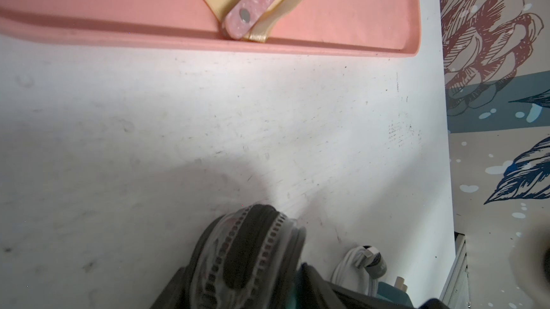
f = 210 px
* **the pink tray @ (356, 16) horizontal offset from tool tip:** Right: 0.097 m
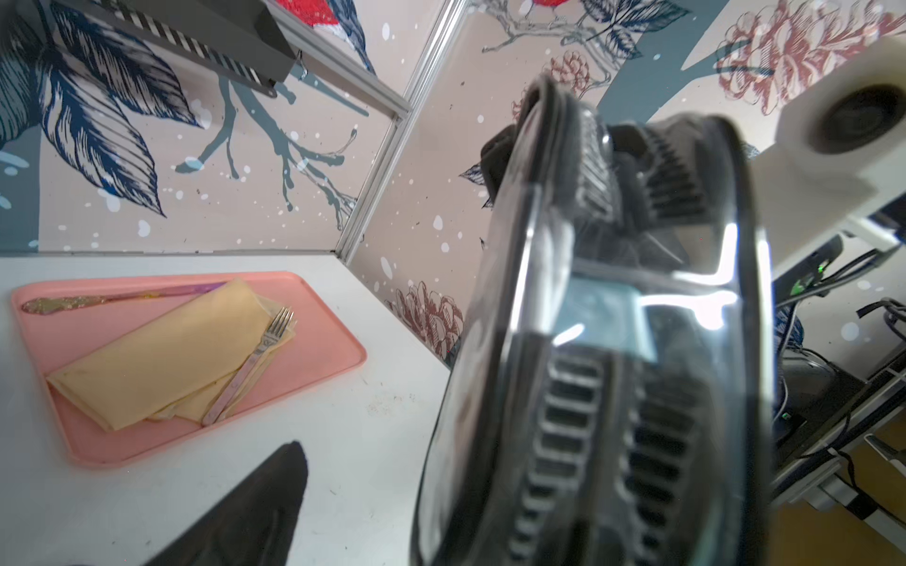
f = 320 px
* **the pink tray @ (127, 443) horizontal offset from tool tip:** Left: 0.325 m
